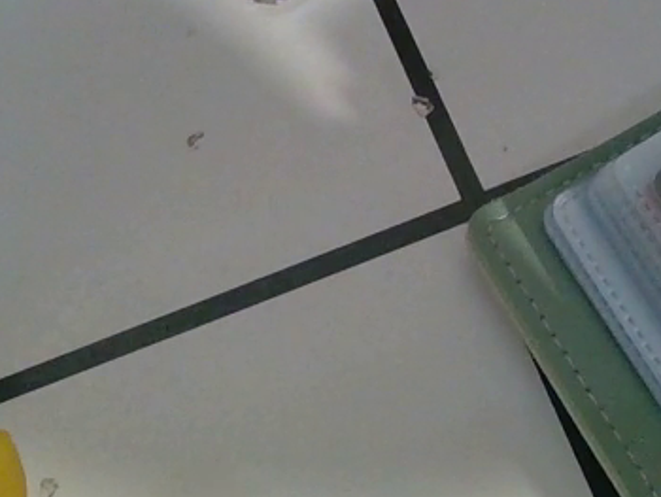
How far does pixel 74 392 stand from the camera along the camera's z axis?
0.13 metres

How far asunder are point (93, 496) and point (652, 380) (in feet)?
0.28

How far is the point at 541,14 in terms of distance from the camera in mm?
130

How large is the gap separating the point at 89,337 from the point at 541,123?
0.275ft

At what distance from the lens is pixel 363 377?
4.61 inches

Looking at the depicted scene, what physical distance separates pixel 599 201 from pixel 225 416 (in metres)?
0.07

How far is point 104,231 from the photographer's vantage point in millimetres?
133

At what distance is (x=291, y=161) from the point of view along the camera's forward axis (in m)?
0.13

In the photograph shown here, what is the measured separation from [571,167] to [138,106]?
0.08 meters

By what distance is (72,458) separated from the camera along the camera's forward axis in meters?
0.12

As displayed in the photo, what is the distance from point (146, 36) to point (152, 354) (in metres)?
0.06

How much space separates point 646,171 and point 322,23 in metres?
0.07

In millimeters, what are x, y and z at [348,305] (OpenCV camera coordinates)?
(3, 9, 121)

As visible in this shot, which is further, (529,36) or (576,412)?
(529,36)

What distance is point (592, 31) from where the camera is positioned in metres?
0.13

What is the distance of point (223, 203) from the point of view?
5.15 inches

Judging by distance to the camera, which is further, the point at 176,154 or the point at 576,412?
the point at 176,154

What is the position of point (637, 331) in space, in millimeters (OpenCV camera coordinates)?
(42, 11, 101)

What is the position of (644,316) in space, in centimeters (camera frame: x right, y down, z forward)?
(4.4, 0.9, 10.2)

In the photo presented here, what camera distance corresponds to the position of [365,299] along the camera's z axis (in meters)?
0.12
